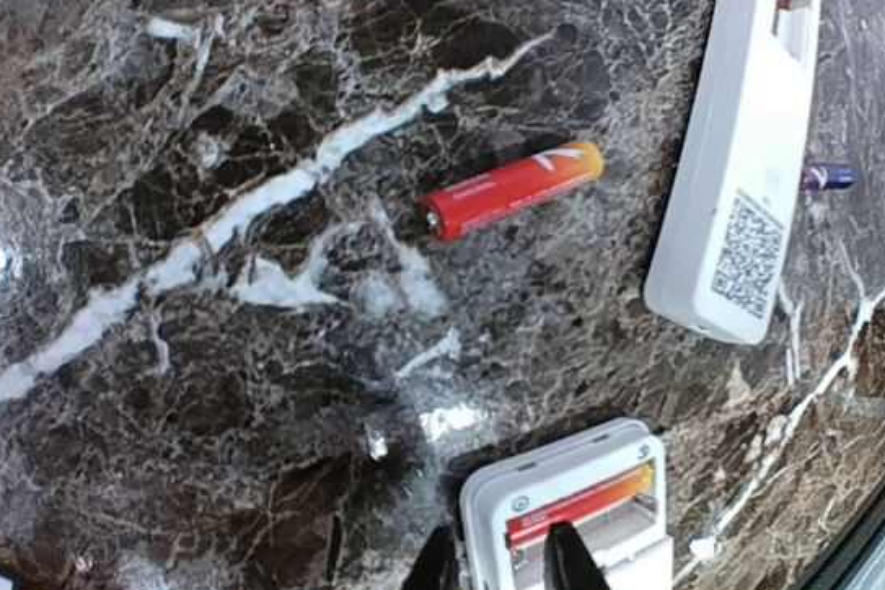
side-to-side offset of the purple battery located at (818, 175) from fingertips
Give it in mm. 114 mm right
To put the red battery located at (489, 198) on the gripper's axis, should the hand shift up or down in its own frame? up
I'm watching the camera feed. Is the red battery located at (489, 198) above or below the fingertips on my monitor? above
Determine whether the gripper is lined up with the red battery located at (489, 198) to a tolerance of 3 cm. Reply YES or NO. NO
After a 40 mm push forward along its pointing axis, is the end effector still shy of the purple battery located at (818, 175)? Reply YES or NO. YES
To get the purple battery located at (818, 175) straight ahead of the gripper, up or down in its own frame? up
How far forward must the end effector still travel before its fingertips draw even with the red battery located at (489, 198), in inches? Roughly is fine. 2 in
